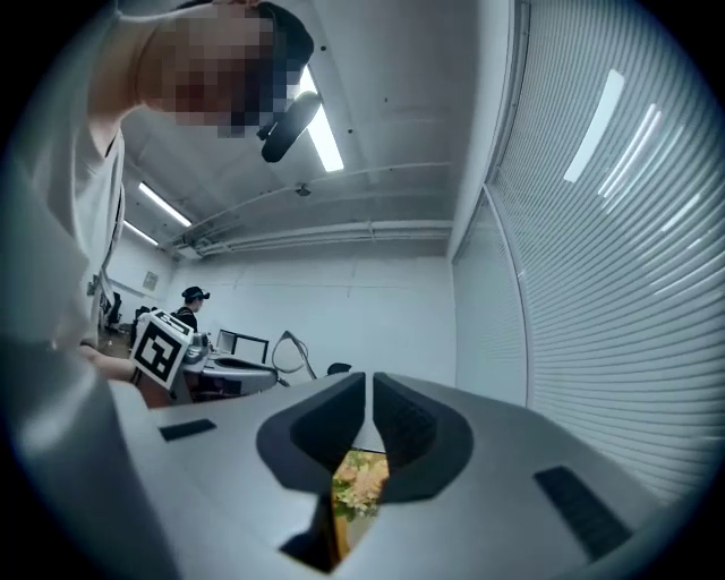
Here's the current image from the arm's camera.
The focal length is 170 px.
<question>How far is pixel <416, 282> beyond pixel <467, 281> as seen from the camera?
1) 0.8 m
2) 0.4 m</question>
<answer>1</answer>
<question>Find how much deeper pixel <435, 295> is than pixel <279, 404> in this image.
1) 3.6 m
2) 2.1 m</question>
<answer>2</answer>
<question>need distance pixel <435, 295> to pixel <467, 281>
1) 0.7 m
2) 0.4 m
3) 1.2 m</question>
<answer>1</answer>
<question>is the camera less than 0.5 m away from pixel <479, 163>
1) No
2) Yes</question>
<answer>1</answer>
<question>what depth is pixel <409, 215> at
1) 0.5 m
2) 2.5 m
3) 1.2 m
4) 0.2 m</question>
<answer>2</answer>
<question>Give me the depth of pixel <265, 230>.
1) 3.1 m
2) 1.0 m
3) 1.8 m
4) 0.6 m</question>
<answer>1</answer>
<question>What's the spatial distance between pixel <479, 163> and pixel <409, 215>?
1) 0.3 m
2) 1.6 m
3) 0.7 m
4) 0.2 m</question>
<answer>2</answer>
